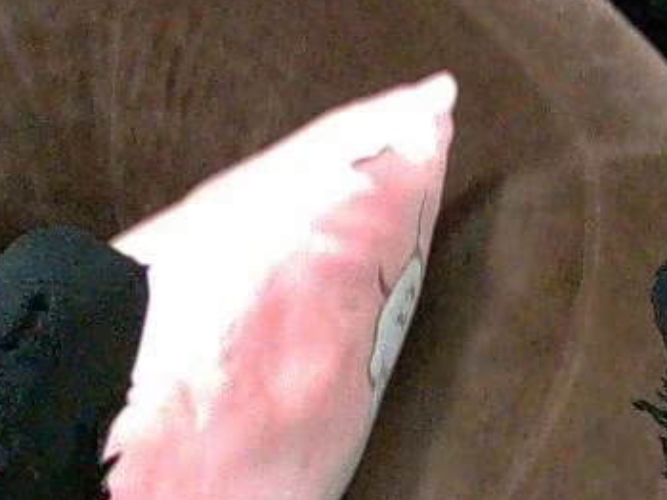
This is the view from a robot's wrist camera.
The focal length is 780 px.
Between point (574,79) and point (387,224), the lens is nearest to point (387,224).
The range from the camera to point (302,436) is 25.7 centimeters.
The Euclidean distance from point (627,63) to point (387,224) measures 21.9 centimeters.
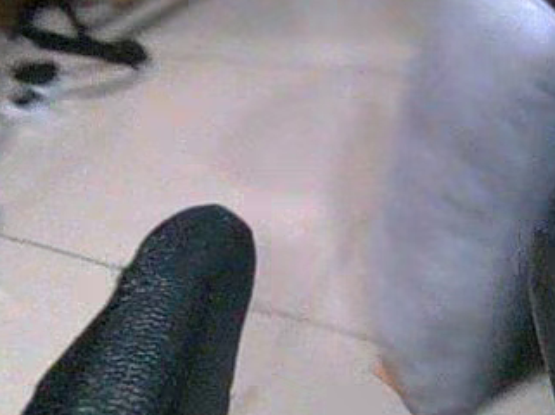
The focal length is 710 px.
Between point (552,187) and point (426,319), the lens is nearest to point (552,187).
The range from the camera to point (478,234) is 54.6 centimeters.
The Euclidean distance from point (426,319) to point (510,40) measures 25.3 centimeters.
